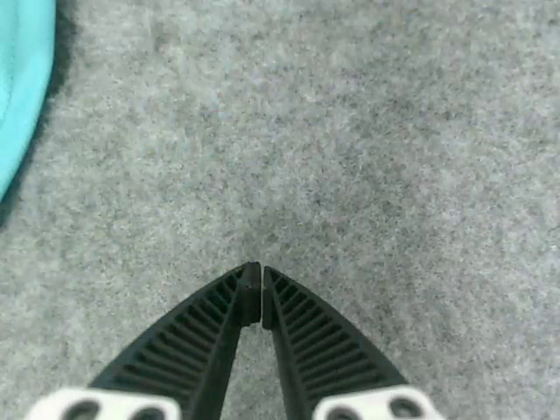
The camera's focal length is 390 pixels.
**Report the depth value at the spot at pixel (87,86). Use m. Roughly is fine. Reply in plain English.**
The spot at pixel (87,86) sits 0.14 metres from the camera.

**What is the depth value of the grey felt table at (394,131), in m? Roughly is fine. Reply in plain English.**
Relative to the camera, the grey felt table at (394,131) sits at a depth of 0.14 metres.

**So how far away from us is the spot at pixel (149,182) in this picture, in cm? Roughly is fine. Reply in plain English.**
The distance between the lens and the spot at pixel (149,182) is 14 centimetres.

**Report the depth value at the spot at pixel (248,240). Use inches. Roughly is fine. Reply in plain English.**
Along the camera's viewing axis, the spot at pixel (248,240) is 5 inches out.

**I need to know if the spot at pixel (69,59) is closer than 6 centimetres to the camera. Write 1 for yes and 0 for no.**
0

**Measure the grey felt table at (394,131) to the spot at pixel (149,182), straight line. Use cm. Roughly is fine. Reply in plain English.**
The real-world distance between the grey felt table at (394,131) and the spot at pixel (149,182) is approximately 9 centimetres.

